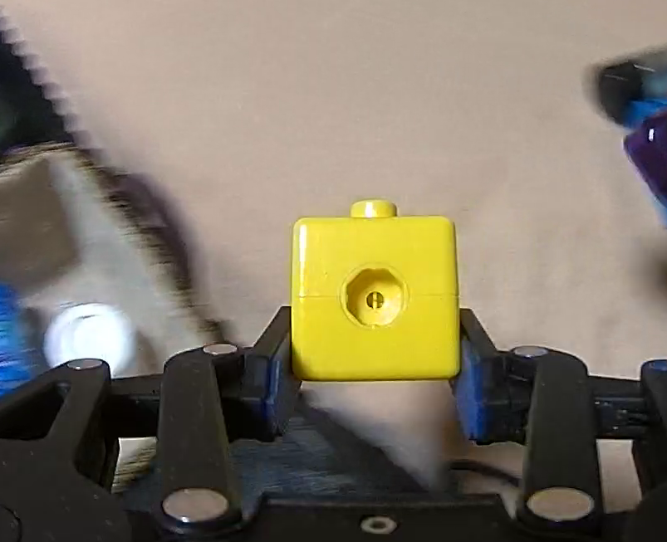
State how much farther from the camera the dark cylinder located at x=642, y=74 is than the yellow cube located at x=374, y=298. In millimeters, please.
The depth offset of the dark cylinder located at x=642, y=74 relative to the yellow cube located at x=374, y=298 is 139 millimeters.
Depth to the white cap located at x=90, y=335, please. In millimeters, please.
The distance from the camera to the white cap located at x=90, y=335 is 337 millimeters.
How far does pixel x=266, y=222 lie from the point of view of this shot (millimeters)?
The range from the camera to pixel x=266, y=222 is 282 millimeters.
